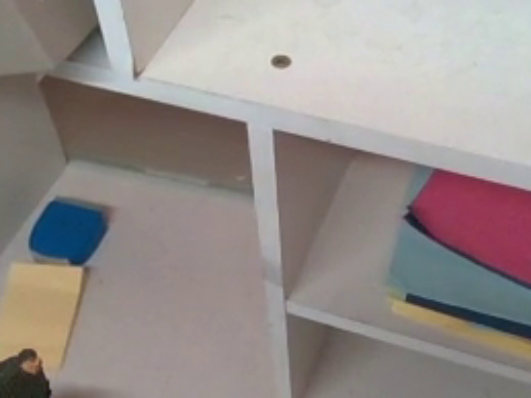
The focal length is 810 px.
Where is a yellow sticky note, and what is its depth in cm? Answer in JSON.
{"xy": [39, 300], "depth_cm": 54.8}
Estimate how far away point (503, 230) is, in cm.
40.7
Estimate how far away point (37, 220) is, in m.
0.574
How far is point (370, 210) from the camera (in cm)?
43.7
